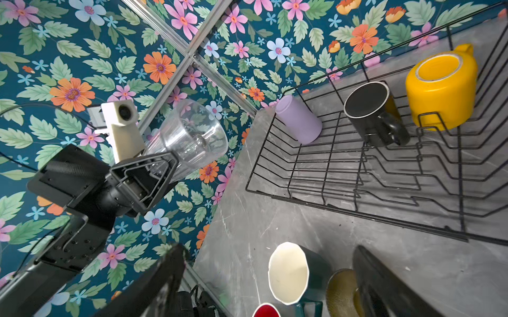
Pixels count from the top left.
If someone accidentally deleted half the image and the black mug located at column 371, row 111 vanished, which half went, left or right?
Right
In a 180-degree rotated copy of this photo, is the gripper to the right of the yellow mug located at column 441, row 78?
Yes
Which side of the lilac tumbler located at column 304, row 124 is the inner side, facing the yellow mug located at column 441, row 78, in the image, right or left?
Right
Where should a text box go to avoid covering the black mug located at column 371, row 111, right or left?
Left
